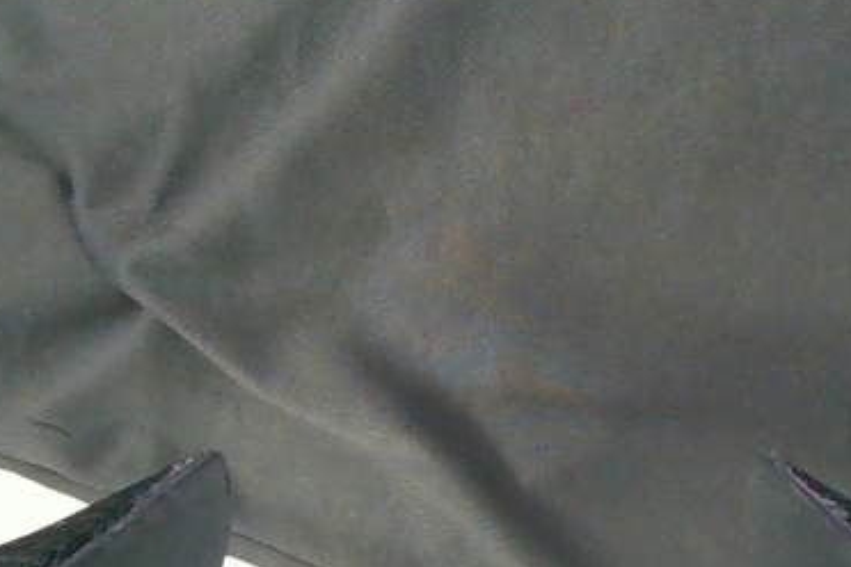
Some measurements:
Question: fingertips to the black cloth at pixel x=499, y=181, forward component along the gripper's axis only in m? Digits only.
Answer: 0.070

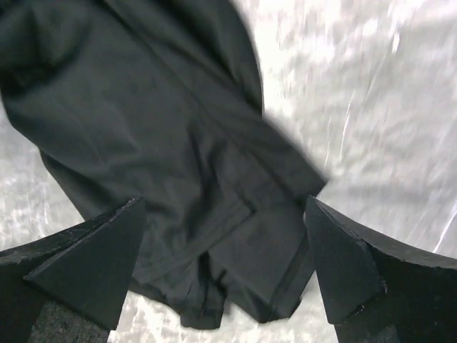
Question: fingertips to the black cloth at pixel x=136, y=94, forward component along the gripper's axis only in m? Digits only.
Answer: 0.118

